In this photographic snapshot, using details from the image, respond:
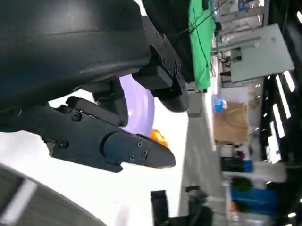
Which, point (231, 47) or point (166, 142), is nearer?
point (166, 142)

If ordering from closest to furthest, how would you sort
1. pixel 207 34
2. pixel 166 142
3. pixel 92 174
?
pixel 92 174 → pixel 166 142 → pixel 207 34

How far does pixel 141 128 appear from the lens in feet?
1.472

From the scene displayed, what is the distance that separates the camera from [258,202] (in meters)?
4.723

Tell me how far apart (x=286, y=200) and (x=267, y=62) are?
15.835ft

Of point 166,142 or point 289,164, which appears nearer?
point 166,142

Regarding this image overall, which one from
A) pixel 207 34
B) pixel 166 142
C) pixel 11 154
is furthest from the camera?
pixel 207 34

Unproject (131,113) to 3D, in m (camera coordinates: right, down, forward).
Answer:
(-0.049, 0.000, 0.423)

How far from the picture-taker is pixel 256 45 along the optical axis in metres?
1.312

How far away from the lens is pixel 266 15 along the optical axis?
4.947 meters

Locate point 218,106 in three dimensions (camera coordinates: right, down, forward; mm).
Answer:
(490, -50, 1397)

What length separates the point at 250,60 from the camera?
50.19 inches

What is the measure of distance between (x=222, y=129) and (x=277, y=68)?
525 mm

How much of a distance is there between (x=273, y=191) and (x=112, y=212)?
5.627 meters

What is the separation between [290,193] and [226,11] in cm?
520.4

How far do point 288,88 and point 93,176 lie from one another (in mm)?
5428

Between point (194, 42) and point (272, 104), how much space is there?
5147 millimetres

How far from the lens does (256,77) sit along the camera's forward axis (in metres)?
1.176

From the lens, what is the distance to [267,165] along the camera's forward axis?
189.36 inches

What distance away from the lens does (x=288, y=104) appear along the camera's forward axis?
446.8 cm

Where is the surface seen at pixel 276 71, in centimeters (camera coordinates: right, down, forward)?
(74.2, -25.7, 110.7)

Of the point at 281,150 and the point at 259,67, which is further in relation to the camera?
the point at 281,150

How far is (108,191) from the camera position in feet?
1.103
